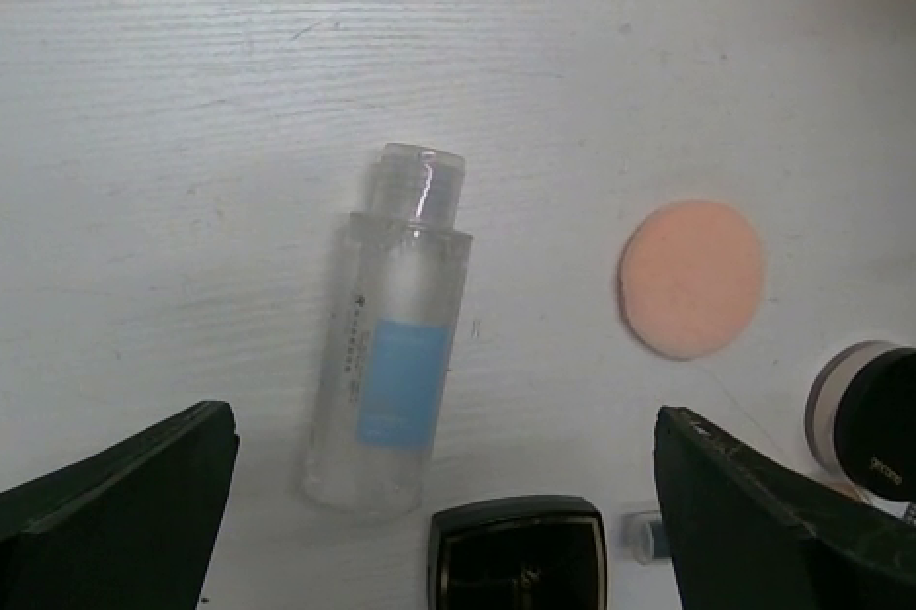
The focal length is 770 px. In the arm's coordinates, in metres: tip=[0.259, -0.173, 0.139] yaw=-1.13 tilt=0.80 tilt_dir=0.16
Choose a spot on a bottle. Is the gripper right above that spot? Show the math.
Bottle: at (397, 304)
Spot straight below the gripper: (371, 356)
Error right in the image ~ 0.009 m
Error up in the image ~ 0.016 m
Image right, in the arm's axes = (cos(yaw), sin(yaw)) = (cos(-1.13), sin(-1.13)) = (0.427, -0.904)
Image up, in the arm's axes = (-sin(yaw), cos(yaw)) = (0.904, 0.427)
Move = error right * image right + error up * image up = 0.009 * (0.427, -0.904) + 0.016 * (0.904, 0.427) = (0.018, -0.001) m
Target = tip + move = (0.259, -0.173) + (0.018, -0.001) = (0.277, -0.174) m
Distance to move = sqrt(0.018**2 + (-0.001)**2) = 0.018 m
Lined up (within 0.02 m)? 0.018 < 0.02, so yes
